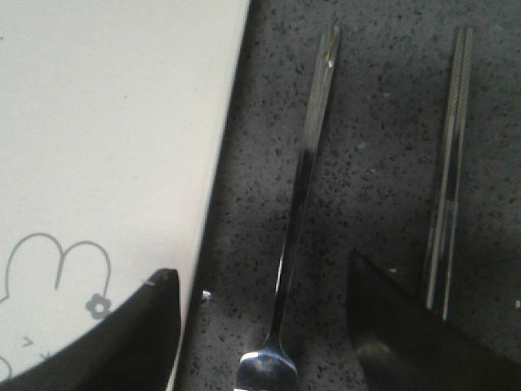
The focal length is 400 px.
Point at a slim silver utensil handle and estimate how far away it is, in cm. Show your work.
Location: (328, 46)
Opposite edges: (270, 335), (332, 25)
Span in the image = √((332 − 270)² + (335 − 25)²) = 316 px
Physical span ≈ 13.9 cm
Distance = focal length × physical span / span in the image = 400 × 13.9 / 316 = 17.6 cm
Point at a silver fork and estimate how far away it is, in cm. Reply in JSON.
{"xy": [266, 370], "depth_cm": 17.4}
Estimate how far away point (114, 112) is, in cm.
18.1
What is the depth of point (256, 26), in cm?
18.1
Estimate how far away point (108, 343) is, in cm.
7.6
